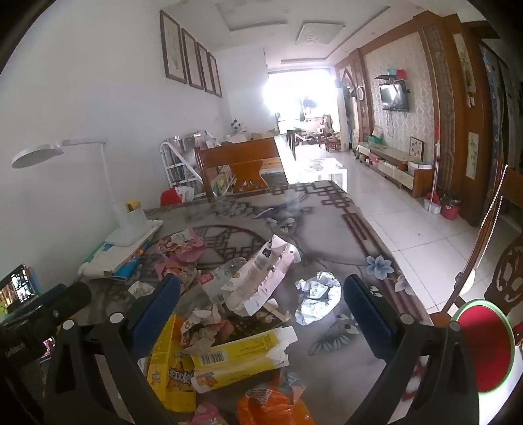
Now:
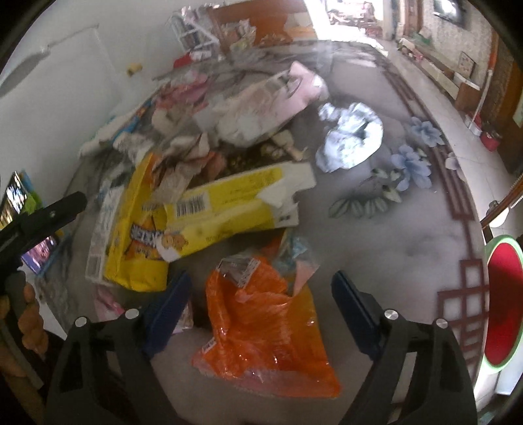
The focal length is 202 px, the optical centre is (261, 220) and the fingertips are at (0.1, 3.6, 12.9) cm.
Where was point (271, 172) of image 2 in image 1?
[268, 335]
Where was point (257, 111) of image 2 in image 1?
[253, 289]
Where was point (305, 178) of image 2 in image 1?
[291, 337]
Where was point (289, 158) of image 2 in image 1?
[278, 321]
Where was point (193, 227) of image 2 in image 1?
[221, 373]
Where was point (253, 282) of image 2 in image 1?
[269, 401]
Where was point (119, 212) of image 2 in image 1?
[153, 356]
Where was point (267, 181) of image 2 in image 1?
[266, 341]
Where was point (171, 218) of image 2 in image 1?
[198, 365]
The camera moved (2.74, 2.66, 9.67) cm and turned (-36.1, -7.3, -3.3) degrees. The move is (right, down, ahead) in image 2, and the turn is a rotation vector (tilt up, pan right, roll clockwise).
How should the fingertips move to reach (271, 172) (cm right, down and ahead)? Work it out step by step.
Match in image 1: (268, 335)
Lens distortion: too large to triangulate
Estimated depth ≈ 15.7 cm
Right of the camera = (x - centre x) · depth / focal length = (271 - 261) · 15.7 / 202 = 0.8 cm
Down from the camera = (y - centre y) · depth / focal length = (172 - 220) · 15.7 / 202 = -3.7 cm
Offset = (right, down, depth) - fingertips = (0.8, -3.7, 15.7) - (0.1, 3.6, 12.9) = (0.7, -7.3, 2.8) cm
Between the fingers? no
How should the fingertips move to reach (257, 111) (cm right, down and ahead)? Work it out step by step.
Match in image 1: (253, 289)
Lens distortion: too large to triangulate
Estimated depth ≈ 16.6 cm
Right of the camera ≈ -0.5 cm
Down from the camera ≈ -10.1 cm
Offset = (right, down, depth) - fingertips = (-0.5, -10.1, 16.6) - (0.1, 3.6, 12.9) = (-0.6, -13.7, 3.7) cm
Between the fingers? no
